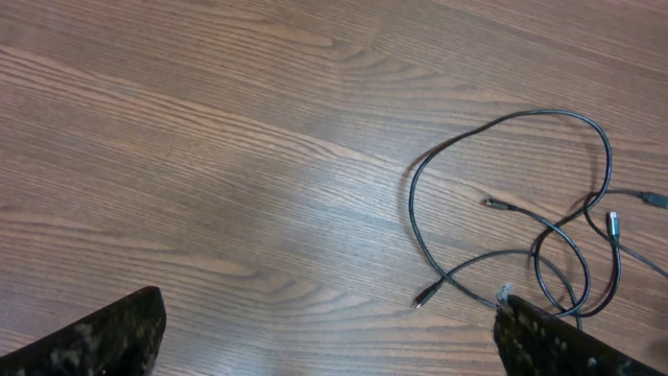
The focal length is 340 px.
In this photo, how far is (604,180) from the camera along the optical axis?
0.427 m

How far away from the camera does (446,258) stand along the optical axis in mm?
401

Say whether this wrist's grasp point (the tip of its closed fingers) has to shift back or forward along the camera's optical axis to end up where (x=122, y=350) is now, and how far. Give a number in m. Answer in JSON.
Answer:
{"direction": "back", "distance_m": 0.017}

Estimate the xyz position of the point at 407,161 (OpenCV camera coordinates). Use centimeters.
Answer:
(8.7, -3.3, 40.6)

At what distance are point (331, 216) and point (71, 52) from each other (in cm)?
34.7

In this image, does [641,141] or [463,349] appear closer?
[463,349]

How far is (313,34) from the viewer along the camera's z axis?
1.340 feet

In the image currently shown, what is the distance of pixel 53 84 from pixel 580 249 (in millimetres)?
651

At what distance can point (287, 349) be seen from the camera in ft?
1.229

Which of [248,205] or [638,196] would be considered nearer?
[248,205]

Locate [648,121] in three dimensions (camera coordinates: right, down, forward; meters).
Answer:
(0.414, -0.089, 0.444)

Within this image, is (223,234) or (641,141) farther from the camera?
(641,141)

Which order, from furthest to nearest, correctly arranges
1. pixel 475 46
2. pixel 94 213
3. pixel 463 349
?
pixel 475 46 > pixel 463 349 > pixel 94 213

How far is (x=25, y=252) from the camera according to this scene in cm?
35.7

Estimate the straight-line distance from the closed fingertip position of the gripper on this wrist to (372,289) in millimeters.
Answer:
308

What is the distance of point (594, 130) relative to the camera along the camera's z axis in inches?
17.17

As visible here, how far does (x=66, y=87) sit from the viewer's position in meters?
0.375

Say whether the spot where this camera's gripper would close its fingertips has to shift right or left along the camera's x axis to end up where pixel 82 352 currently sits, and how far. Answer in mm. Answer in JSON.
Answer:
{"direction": "left", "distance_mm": 48}

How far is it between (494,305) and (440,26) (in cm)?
34.9

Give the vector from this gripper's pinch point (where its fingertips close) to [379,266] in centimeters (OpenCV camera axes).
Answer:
(5.2, 5.6, 29.7)

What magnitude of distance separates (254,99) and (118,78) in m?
0.154

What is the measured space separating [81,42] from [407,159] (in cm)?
39.7

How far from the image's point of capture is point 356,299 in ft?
1.268

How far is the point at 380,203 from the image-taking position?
39.8cm

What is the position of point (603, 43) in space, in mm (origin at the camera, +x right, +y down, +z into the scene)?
(358, -194, 448)

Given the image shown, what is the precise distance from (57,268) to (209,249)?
15.9cm

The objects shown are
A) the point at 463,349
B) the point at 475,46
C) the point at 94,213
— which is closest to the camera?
the point at 94,213
